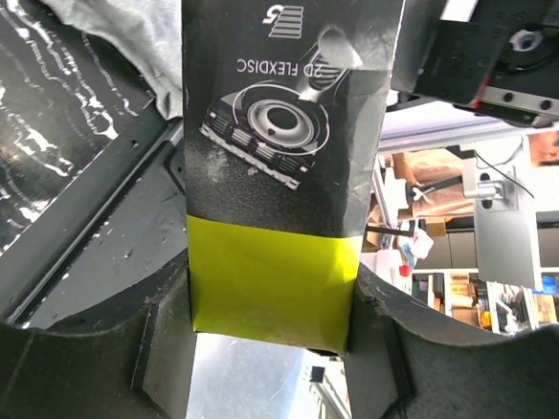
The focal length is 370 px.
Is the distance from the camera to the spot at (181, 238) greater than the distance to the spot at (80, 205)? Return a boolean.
True
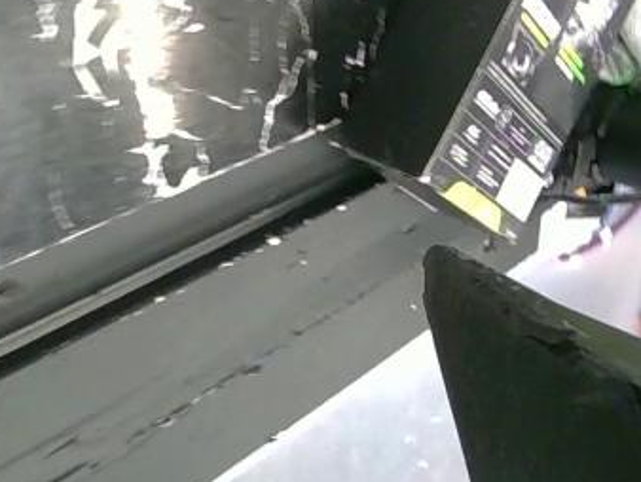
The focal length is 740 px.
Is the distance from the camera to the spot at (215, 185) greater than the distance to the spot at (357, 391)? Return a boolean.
False
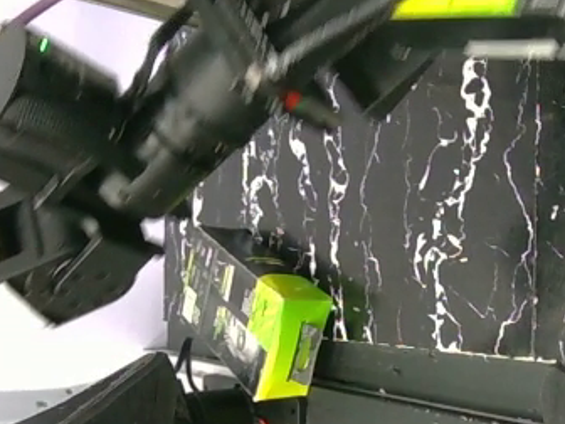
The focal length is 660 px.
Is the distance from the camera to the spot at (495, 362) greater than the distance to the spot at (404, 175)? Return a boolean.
False
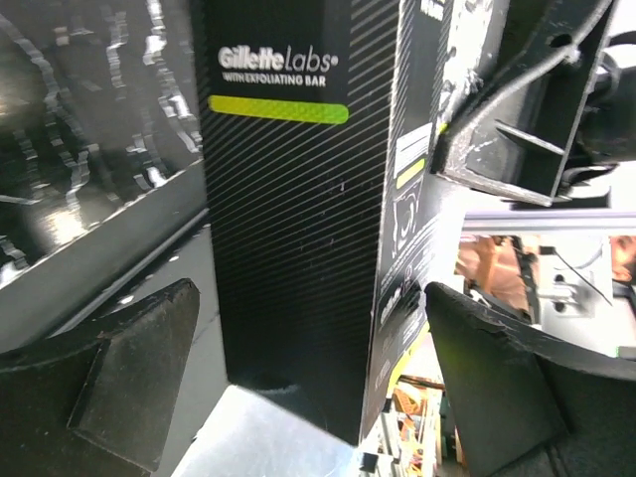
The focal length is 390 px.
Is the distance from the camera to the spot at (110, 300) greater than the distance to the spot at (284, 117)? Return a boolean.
True
